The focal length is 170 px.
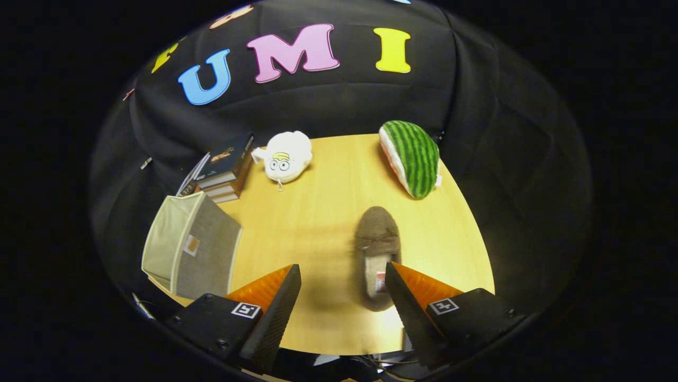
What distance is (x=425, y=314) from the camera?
6.3 centimetres

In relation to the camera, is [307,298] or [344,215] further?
[344,215]

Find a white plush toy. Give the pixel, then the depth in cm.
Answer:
[286, 155], 47.4 cm

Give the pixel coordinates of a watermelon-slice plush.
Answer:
[413, 156]

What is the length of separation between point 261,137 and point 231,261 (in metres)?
0.66

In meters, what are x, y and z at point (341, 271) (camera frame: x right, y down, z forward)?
(-0.005, 0.176, 0.334)

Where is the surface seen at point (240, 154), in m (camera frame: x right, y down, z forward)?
(-0.340, -0.165, 0.486)

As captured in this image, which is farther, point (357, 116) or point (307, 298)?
point (357, 116)

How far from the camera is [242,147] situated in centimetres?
50.7

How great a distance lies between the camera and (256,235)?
41.2 cm

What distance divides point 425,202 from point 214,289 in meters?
0.57

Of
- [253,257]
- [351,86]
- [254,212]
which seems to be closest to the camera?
[253,257]

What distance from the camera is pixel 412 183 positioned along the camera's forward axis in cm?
40.4

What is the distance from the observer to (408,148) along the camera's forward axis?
15.48 inches

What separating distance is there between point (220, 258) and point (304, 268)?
210 millimetres

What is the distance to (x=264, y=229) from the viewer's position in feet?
1.39

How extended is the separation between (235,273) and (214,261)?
78 mm

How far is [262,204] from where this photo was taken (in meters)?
0.48

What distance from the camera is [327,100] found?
632mm
